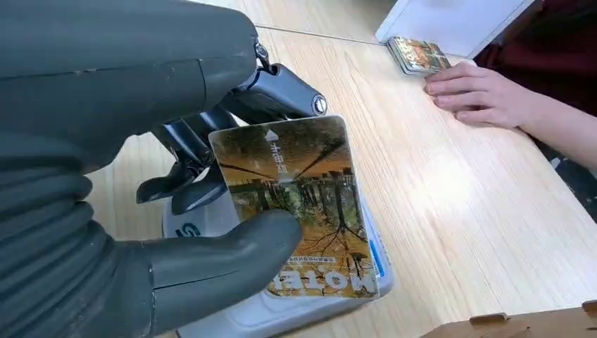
What's the distance to the point at <527, 118> from the camera position? A rough figure will do. Reply in plain English. That's 17 inches.
what is distance between the point at <503, 91> and the point at <545, 113>
A rough figure will do. Reply in plain English. My estimate is 3 inches.
Check whether the distance from the camera to the point at <551, 108> is below 42 inches. yes
Could you estimate how far the point at <537, 103> is from the camera? A rough figure will do. Reply in plain English. 17 inches.
What's the depth to the point at <158, 153>? A rough figure will do. Reply in plain English. Approximately 8 inches.
